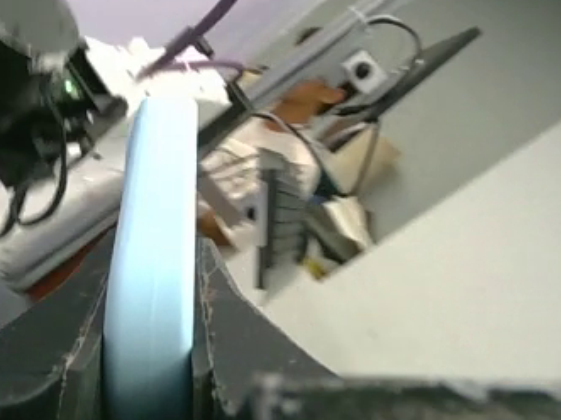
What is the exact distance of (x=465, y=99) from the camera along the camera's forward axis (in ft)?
10.141

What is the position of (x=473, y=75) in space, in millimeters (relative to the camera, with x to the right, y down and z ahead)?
(868, -616, 3144)

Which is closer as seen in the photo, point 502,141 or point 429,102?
point 502,141

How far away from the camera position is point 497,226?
8.702 ft

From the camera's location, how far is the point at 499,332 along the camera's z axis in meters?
2.427

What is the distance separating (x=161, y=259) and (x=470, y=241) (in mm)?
2666

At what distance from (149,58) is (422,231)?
2.398m

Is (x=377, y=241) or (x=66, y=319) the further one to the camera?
(x=377, y=241)

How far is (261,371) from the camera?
0.255 feet

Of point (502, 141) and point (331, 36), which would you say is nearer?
point (331, 36)

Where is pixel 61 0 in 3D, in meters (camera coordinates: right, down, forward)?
(-0.096, -0.093, 0.281)

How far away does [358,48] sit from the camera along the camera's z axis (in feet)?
2.878

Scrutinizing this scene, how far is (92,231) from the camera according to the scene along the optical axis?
83.4 centimetres

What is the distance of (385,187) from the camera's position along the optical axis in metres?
3.006

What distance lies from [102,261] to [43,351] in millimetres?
40

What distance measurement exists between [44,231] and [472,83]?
2633 mm

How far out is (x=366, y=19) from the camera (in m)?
0.848
